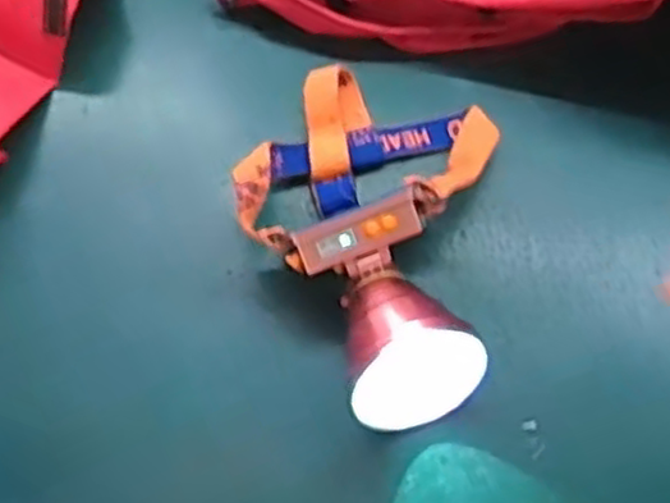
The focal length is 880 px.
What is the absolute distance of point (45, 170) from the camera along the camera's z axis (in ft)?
1.98

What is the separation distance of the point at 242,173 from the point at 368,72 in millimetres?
142

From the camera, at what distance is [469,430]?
0.52 metres

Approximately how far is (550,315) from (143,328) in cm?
25.2

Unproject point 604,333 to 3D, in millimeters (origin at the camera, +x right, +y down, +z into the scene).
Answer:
(163, 49, 538)

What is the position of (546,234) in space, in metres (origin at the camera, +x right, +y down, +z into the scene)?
(0.137, -0.011, 0.569)

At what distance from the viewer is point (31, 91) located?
23.96 inches

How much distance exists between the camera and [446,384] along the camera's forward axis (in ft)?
1.57

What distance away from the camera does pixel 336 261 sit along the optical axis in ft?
1.67

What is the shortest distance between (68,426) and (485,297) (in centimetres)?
26.2

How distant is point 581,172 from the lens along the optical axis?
581 millimetres

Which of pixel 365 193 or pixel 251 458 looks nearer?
pixel 251 458

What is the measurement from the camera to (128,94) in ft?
2.08

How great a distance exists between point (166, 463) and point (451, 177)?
0.24m

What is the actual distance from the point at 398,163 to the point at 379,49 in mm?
94

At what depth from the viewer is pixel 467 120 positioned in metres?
0.59

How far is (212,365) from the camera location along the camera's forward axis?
54.0 cm

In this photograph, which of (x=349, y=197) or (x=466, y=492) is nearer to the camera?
(x=466, y=492)

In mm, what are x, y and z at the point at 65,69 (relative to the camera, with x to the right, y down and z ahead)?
(-197, -133, 638)

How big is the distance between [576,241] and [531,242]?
2.9 cm
